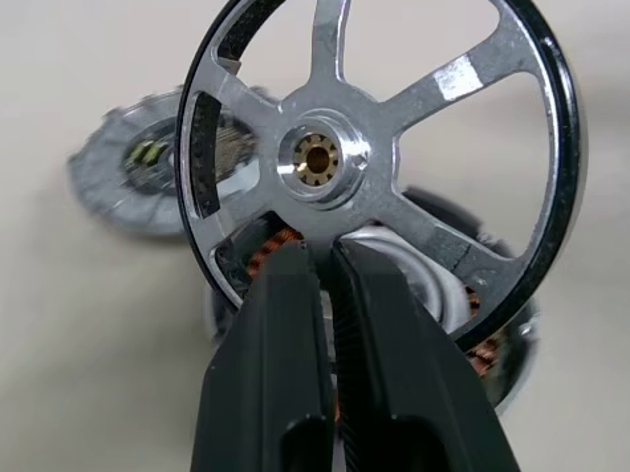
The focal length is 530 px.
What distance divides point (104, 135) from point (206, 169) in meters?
0.113

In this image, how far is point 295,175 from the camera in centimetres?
10.2

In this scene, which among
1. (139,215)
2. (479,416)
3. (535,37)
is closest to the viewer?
(479,416)

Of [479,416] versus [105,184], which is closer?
[479,416]

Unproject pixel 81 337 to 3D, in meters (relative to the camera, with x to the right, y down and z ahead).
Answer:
(-0.080, 0.035, 0.174)

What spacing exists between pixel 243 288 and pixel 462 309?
0.071 metres

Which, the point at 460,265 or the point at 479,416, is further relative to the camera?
the point at 460,265

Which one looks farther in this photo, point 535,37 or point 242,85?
point 242,85

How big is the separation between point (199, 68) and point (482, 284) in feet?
0.230

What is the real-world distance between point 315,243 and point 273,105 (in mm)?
29

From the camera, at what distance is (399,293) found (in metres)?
0.076

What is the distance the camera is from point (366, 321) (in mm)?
71

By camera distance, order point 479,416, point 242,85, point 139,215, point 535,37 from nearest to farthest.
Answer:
point 479,416 → point 535,37 → point 242,85 → point 139,215

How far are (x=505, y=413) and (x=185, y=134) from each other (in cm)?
12.4

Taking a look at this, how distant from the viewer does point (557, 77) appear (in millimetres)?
83

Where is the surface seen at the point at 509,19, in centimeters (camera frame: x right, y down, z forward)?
(3.2, -3.5, 8.6)

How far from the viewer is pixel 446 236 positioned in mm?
92

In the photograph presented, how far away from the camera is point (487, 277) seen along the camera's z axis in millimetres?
89

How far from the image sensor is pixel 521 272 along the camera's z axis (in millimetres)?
88

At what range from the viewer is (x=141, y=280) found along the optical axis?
0.191 m

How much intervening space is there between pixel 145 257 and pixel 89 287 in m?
0.023

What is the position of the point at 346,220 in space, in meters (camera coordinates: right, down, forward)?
(0.006, -0.003, 0.098)

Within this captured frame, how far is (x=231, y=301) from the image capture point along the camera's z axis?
0.117m
